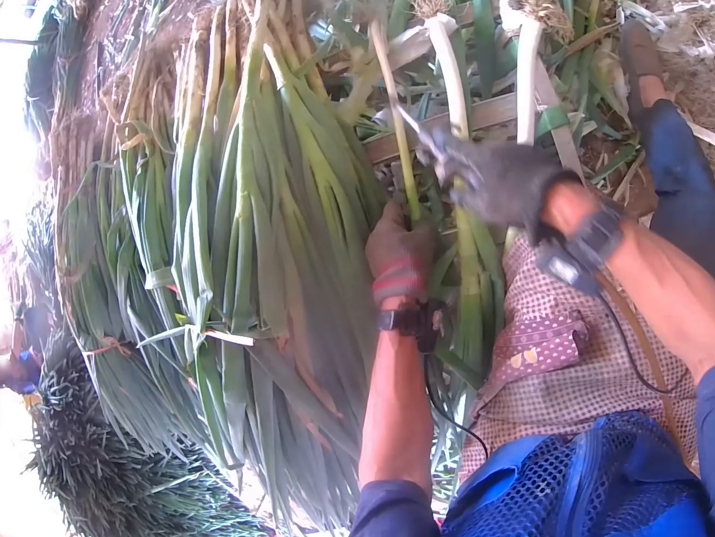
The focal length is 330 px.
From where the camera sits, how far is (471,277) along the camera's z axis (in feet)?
1.439

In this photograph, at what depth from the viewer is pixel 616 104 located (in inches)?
18.76

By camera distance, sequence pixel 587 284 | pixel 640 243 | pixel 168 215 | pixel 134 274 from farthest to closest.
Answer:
pixel 134 274 → pixel 168 215 → pixel 587 284 → pixel 640 243

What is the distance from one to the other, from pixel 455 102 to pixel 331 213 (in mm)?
227

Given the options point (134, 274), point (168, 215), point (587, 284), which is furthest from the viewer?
point (134, 274)

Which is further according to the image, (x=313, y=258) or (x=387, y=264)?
(x=313, y=258)

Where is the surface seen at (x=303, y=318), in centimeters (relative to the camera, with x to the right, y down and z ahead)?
(-7.2, 6.6, 43.6)

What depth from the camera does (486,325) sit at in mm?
449

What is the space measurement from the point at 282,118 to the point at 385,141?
0.155 metres

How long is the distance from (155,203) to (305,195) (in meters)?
0.285

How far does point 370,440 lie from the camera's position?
0.318 metres

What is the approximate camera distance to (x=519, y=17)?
243mm

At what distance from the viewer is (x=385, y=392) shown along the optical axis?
340 millimetres

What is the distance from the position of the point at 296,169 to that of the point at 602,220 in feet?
1.191

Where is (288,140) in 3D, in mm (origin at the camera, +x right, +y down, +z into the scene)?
(-97, -172, 425)

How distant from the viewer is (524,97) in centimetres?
30.0

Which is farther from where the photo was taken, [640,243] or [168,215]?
[168,215]

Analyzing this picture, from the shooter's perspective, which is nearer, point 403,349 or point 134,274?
point 403,349

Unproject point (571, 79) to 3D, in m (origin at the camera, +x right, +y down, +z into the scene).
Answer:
(0.446, -0.410, 0.520)

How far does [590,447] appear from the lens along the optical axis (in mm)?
197

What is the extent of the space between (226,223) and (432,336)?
0.290m

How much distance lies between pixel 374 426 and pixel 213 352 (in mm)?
222

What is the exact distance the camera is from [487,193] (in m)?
0.283
